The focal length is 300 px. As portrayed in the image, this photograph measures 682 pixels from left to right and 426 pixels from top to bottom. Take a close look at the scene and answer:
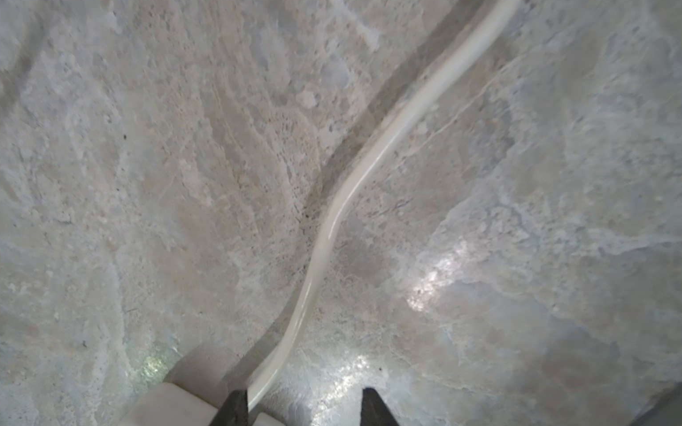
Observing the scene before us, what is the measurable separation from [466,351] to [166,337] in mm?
131

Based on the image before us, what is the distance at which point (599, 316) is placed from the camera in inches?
4.87

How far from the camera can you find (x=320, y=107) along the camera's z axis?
117mm

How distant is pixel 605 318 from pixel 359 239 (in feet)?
0.308

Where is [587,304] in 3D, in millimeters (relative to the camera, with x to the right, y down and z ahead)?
(90, 32, 123)

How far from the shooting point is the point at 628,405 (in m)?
0.126

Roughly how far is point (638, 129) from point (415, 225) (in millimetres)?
76

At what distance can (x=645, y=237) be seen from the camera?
0.398 ft

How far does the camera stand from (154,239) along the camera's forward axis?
0.400 feet

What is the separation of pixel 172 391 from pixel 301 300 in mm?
69

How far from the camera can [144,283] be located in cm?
12.3

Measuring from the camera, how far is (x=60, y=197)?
120 millimetres

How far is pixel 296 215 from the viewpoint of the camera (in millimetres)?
121

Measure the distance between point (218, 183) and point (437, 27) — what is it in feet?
0.320

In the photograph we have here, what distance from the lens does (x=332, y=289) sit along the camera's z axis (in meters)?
0.123

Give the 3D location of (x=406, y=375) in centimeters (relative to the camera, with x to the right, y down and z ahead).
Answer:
(2.7, 6.4, 12.6)

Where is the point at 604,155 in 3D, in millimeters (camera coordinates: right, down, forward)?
(88, -18, 119)

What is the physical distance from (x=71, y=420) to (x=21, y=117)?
0.142m
